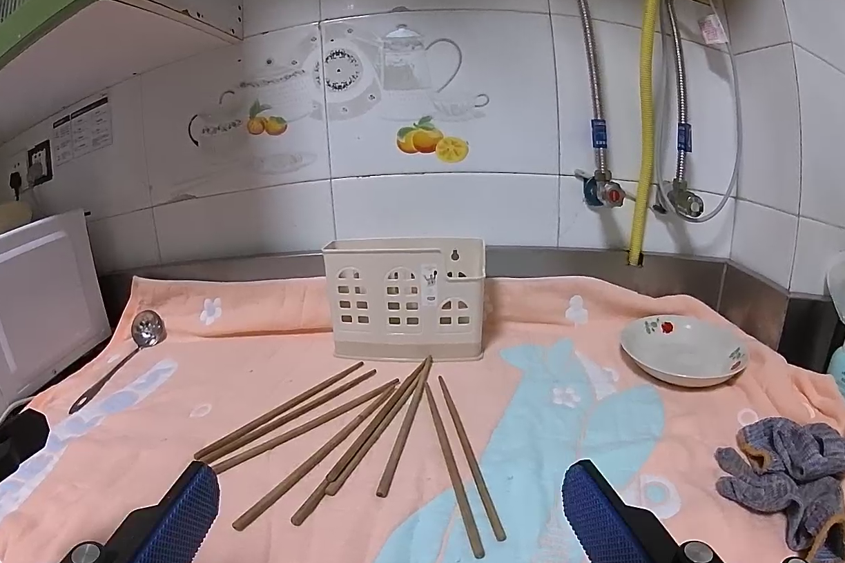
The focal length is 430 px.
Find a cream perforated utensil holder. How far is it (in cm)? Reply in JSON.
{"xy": [404, 300], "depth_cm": 50.2}
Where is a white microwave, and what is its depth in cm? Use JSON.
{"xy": [23, 297], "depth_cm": 45.2}
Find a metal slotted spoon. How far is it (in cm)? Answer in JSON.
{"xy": [148, 328], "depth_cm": 63.3}
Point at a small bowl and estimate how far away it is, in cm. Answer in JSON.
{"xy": [684, 350], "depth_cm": 47.7}
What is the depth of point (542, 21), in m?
0.438
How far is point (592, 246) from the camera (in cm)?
57.2
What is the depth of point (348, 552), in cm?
27.3
